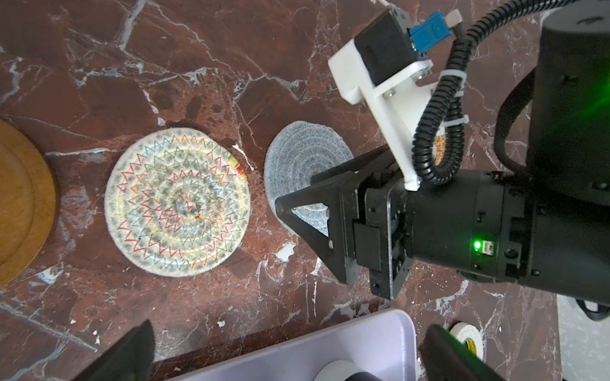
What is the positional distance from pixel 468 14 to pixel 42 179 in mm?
541

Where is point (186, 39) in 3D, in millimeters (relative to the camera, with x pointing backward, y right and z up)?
(-218, -97, 115)

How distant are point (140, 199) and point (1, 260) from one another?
7.9 cm

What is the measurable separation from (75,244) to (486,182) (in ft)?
0.84

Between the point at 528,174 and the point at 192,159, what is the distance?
0.695 feet

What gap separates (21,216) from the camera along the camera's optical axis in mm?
158

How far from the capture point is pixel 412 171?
160 millimetres

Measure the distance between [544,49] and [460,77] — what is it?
4.3 centimetres

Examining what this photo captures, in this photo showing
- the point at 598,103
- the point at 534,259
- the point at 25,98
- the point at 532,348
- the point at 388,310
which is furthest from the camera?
the point at 532,348

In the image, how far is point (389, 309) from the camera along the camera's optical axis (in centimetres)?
31.5

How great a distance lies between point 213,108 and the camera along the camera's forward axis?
9.02 inches

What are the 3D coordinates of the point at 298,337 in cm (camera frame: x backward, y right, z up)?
(-26.8, -0.7, -13.0)

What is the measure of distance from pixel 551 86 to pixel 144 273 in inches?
9.72

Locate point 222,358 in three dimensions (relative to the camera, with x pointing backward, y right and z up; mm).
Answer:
(-230, -69, -130)

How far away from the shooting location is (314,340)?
0.895 ft

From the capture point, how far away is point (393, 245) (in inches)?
6.34

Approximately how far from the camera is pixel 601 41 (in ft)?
0.30

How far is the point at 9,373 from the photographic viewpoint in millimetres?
162

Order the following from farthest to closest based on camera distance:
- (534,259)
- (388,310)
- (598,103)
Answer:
(388,310), (534,259), (598,103)

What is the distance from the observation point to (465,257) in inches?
6.21

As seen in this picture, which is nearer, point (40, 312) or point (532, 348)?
point (40, 312)

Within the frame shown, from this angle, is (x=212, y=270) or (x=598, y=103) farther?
(x=212, y=270)
